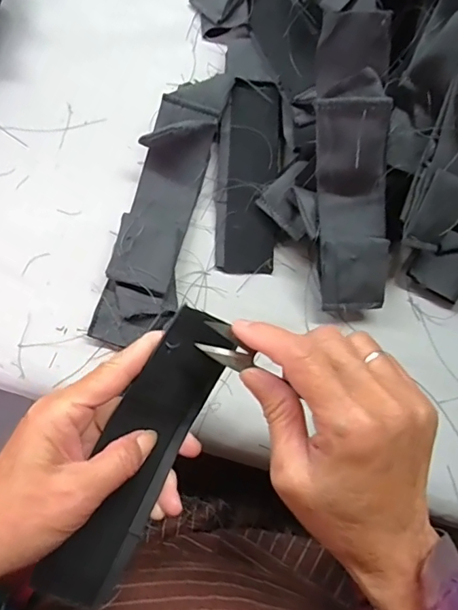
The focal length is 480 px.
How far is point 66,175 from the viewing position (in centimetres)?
38.4

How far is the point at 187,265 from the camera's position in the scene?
0.368m

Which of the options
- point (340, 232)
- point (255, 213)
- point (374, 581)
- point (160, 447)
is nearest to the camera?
point (374, 581)

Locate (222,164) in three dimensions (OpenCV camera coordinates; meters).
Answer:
(-0.005, -0.112, 0.380)

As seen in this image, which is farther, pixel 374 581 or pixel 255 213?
pixel 255 213

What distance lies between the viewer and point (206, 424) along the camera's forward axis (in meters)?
0.339

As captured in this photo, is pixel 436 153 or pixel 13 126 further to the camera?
pixel 13 126

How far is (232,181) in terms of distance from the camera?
0.371 meters

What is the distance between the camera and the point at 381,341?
36.3 centimetres

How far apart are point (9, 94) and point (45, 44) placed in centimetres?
5.7

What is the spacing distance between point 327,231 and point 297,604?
26.0cm

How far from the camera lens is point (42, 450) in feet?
0.761

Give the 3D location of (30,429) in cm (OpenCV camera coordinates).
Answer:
(-9.9, 6.2, 23.7)

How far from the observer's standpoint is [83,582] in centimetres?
27.4

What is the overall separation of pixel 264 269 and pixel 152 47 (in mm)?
223

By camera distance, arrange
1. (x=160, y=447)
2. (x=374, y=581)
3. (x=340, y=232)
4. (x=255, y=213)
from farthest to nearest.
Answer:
1. (x=255, y=213)
2. (x=340, y=232)
3. (x=160, y=447)
4. (x=374, y=581)

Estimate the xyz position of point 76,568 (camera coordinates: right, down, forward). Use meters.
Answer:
(-0.087, 0.151, 0.274)

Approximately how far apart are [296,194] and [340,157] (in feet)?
0.141

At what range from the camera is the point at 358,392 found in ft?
0.724

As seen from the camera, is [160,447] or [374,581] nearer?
[374,581]

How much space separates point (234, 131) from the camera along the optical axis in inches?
14.96

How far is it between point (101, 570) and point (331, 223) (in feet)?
0.859

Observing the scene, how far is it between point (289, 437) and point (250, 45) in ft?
1.077
